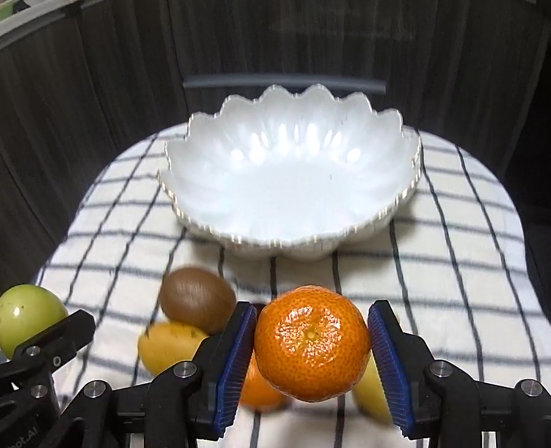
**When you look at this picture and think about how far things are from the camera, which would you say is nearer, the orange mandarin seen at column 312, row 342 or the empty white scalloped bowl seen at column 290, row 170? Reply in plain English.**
Of the empty white scalloped bowl seen at column 290, row 170 and the orange mandarin seen at column 312, row 342, the one nearer the lens is the orange mandarin.

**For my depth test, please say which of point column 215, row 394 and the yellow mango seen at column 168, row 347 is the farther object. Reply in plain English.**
From the camera's viewpoint, the farther of point column 215, row 394 and the yellow mango seen at column 168, row 347 is the yellow mango seen at column 168, row 347.

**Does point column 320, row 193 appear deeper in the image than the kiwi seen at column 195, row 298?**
Yes

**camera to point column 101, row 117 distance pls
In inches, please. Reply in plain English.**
The distance from the camera to point column 101, row 117 is 40.1 in.

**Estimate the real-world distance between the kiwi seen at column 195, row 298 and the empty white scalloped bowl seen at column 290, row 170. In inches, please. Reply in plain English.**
The direct distance between the kiwi seen at column 195, row 298 and the empty white scalloped bowl seen at column 290, row 170 works out to 8.5 in.

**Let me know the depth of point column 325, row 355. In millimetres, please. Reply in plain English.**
The range from the camera to point column 325, row 355 is 98 mm.

